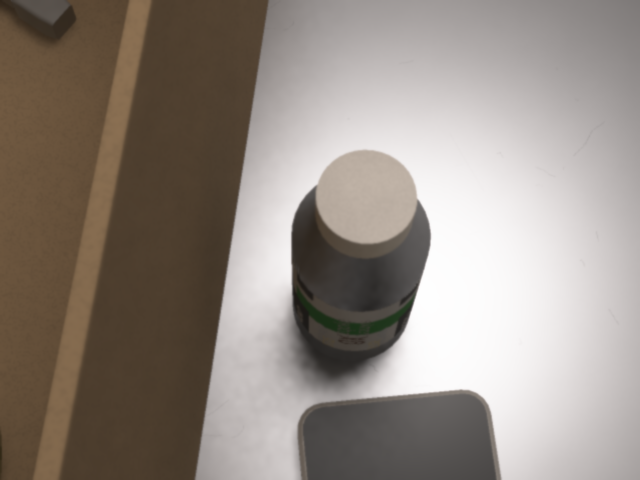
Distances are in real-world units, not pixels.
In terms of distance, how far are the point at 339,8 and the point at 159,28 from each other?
9.82 inches

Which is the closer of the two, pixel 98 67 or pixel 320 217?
pixel 320 217

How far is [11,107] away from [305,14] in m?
0.126

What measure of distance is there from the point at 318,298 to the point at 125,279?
0.141 m

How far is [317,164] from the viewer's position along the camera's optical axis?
465mm

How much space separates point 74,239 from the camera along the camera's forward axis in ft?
1.475

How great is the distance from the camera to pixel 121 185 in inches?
9.00

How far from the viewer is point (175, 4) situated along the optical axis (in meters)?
0.266

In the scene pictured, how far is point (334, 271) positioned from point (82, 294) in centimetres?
15.3

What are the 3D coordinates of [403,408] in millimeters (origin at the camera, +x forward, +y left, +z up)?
(423, -30, -61)

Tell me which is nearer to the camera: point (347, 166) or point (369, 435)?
point (347, 166)

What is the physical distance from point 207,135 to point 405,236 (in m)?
0.066

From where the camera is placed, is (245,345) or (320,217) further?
(245,345)

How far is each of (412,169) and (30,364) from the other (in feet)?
0.542

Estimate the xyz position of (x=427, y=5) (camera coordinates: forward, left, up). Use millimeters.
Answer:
(491, -45, 99)

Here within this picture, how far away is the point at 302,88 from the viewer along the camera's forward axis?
1.564ft

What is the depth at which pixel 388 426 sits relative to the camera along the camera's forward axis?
0.421 m

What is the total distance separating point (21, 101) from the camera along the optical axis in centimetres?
46.9

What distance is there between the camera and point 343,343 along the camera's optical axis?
41.5cm

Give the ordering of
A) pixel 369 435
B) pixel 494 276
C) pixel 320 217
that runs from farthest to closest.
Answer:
pixel 494 276
pixel 369 435
pixel 320 217

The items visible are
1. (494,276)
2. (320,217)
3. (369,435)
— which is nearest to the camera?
(320,217)

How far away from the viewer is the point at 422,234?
1.205 ft

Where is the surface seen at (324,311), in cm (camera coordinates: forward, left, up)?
(38.8, -0.1, -2.4)
